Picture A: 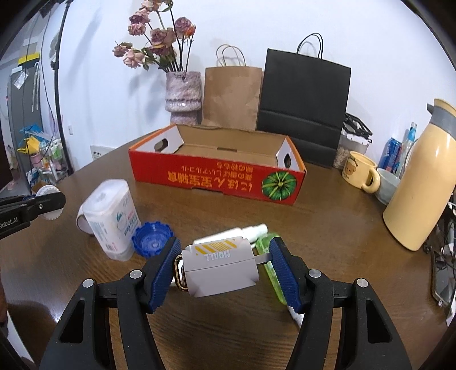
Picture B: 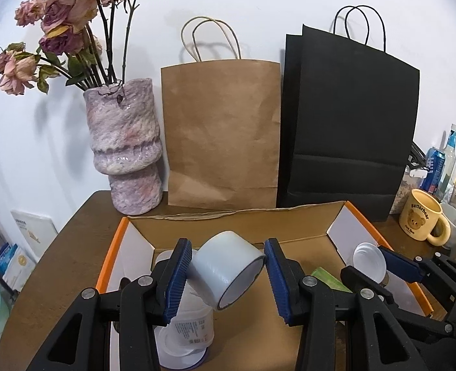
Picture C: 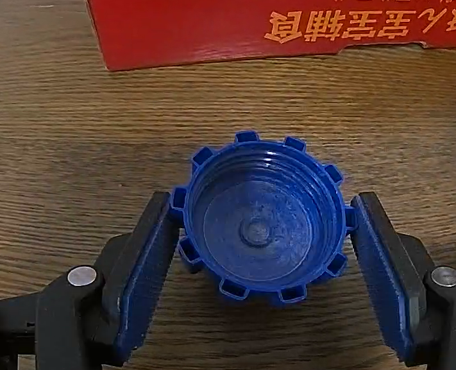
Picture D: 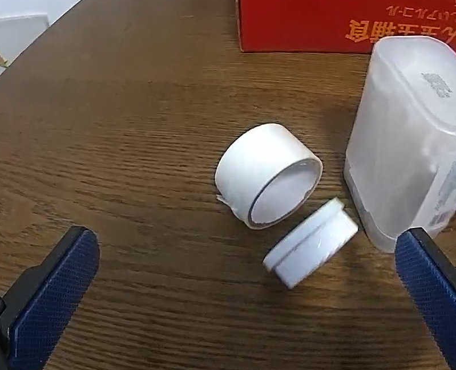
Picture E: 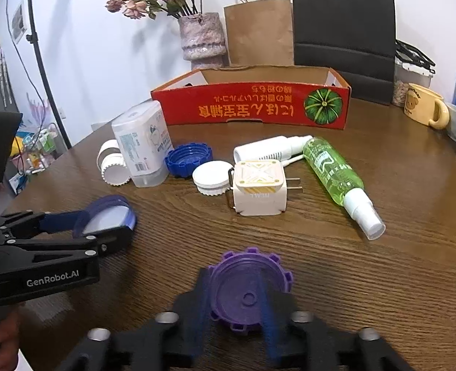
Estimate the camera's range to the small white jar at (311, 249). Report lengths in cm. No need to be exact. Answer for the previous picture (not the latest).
About 13 centimetres.
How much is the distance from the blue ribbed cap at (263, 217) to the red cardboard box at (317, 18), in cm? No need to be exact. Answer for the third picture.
Roughly 11 centimetres.
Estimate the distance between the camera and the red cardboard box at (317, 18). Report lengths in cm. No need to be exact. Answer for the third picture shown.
Estimated at 18 centimetres.
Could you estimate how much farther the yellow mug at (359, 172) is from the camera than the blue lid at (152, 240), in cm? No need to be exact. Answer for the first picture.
My estimate is 16 centimetres.
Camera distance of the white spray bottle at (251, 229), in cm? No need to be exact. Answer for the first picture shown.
About 21 centimetres.
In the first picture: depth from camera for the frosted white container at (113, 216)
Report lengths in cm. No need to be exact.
The camera is 15 centimetres from the frosted white container at (113, 216).
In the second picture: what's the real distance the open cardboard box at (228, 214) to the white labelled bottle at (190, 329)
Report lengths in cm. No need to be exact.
Straight line: 16 centimetres.
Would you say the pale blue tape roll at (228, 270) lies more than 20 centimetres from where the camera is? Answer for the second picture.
no
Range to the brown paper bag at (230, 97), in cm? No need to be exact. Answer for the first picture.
The depth is 50 centimetres.
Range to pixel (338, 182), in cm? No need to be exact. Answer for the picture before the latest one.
18 centimetres.
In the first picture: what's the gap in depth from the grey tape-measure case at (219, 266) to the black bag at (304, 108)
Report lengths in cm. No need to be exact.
Approximately 32 centimetres.
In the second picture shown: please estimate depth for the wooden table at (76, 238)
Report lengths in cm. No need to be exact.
Depth: 28 centimetres.
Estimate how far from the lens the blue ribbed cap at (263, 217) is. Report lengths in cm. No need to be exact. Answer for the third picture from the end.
Around 12 centimetres.
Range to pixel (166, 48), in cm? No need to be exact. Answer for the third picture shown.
Approximately 19 centimetres.
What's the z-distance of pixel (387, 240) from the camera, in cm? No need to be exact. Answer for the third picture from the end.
Roughly 9 centimetres.
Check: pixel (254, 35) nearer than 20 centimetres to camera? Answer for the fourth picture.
no
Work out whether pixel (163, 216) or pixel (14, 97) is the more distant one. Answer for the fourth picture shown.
Pixel (14, 97) is further.
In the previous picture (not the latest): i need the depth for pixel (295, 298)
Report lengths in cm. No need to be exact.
Roughly 15 centimetres from the viewpoint.
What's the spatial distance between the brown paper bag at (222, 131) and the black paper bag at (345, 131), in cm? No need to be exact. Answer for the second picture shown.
I get 19 centimetres.
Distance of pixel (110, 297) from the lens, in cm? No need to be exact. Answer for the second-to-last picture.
15 centimetres.
